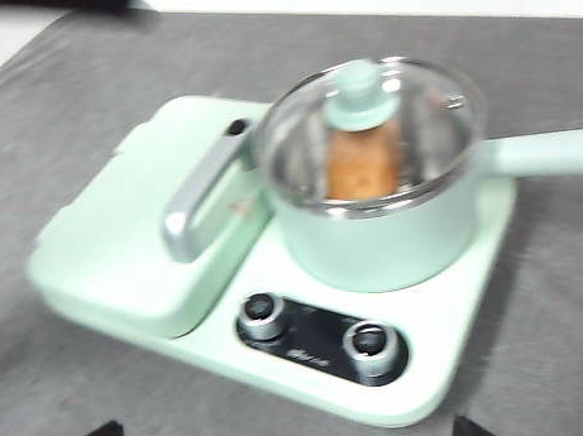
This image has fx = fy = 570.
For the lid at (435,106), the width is 4.1 in.
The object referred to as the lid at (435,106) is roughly 6.1 in long.
